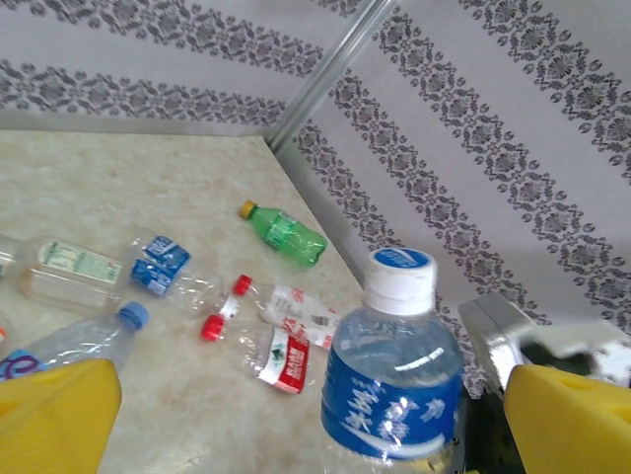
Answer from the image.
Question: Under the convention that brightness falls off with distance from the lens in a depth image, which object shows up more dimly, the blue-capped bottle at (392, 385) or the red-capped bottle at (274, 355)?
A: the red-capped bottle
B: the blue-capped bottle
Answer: A

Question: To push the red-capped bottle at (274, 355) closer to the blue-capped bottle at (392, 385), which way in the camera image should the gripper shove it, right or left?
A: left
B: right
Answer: B

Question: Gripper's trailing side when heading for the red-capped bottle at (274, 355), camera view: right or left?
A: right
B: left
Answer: A

